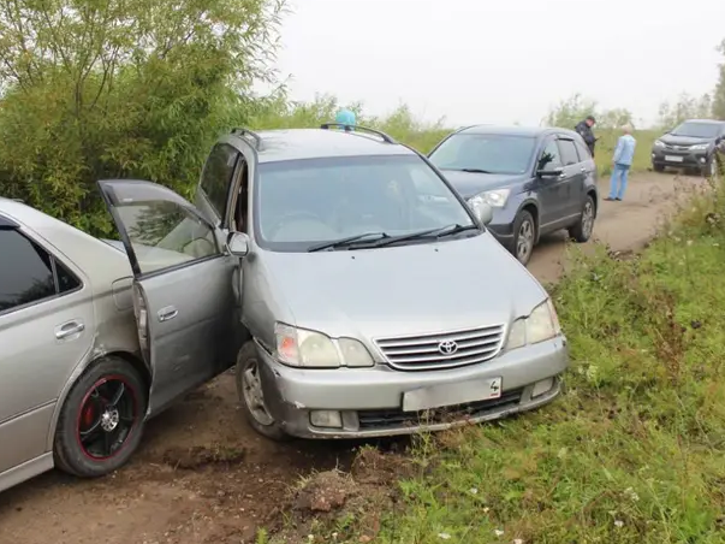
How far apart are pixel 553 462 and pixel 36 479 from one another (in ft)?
9.27

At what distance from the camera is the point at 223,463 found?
426cm

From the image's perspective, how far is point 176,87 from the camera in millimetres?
6202

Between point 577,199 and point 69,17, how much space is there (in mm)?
6465

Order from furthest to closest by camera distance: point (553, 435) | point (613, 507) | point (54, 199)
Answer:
point (54, 199) → point (553, 435) → point (613, 507)

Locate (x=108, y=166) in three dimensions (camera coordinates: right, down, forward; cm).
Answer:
(-224, -93, 647)

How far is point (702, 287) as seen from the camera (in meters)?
6.44

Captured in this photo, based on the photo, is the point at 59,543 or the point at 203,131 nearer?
the point at 59,543

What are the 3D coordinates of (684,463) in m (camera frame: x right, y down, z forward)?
(1.57, 0.93, 3.58)

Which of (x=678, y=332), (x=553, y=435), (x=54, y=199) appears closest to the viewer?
(x=553, y=435)

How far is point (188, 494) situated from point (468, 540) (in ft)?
5.22

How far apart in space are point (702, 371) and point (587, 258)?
2479 millimetres

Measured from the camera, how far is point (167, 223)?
4639mm

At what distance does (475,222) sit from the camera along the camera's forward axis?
517cm

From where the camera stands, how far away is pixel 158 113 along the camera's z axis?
6.14 metres

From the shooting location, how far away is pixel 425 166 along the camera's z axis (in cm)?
559

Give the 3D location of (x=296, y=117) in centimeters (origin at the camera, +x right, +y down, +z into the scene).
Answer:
(-131, -306, 1460)

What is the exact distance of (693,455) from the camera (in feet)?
12.5

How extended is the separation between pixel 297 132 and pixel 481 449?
330 cm

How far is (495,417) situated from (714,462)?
3.64ft

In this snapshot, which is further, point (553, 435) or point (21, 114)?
point (21, 114)

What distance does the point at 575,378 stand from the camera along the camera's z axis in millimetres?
4862

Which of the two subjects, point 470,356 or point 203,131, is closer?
point 470,356
